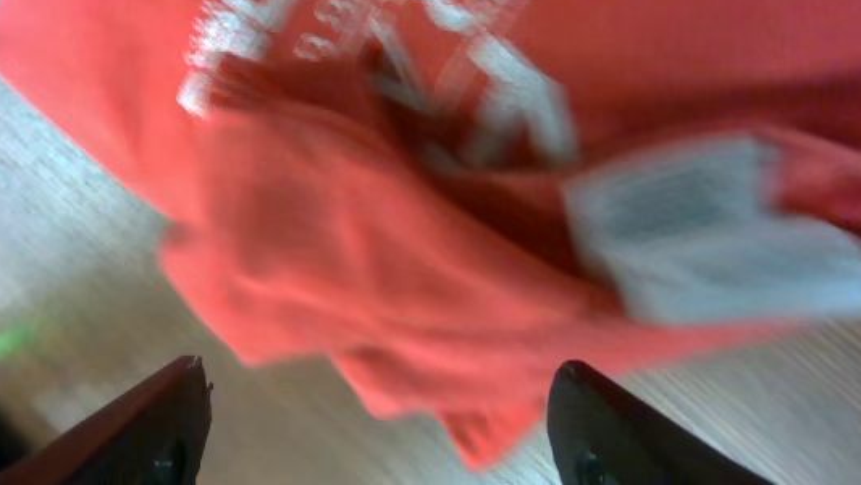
The approach-axis offset between the TCP and the white care label located at [776, 267] is 0.037 metres.
Taken left-right from the claw, the white care label located at [776, 267] is located 0.097 metres right.
